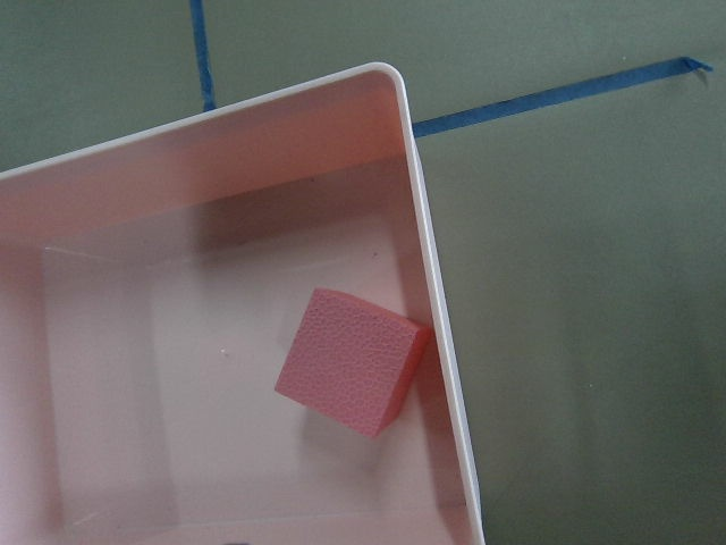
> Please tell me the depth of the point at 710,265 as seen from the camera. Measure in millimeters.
Maybe 292 mm.
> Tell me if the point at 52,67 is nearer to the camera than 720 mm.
yes
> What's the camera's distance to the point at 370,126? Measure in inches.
That's 11.6 in.
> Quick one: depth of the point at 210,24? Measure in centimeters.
Close to 39.2 cm.
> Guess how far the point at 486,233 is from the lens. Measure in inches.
Looks like 12.8 in.
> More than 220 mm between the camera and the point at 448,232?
yes
